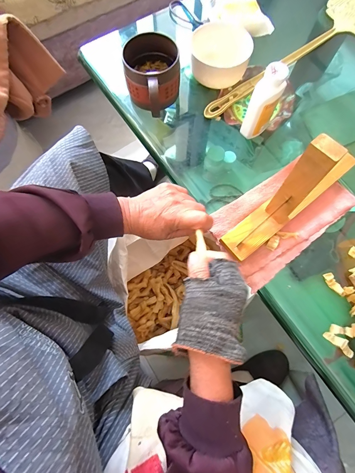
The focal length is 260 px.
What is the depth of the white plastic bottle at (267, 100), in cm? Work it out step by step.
Edge pixels: (282, 62), (244, 137)
Physical size: about 13.1 cm
Size in the image = sqrt((282 - 244)^2 + (137 - 62)^2) = 84 px
Depth = focal length * physical size / size in the image = 260 * 13.1 / 84 = 40.5 cm
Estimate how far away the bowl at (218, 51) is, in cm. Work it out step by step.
Edge pixels: (220, 21), (220, 89)
Physical size: about 12.2 cm
Size in the image = 89 - 21 = 68 px
Depth = focal length * physical size / size in the image = 260 * 12.2 / 68 = 46.6 cm
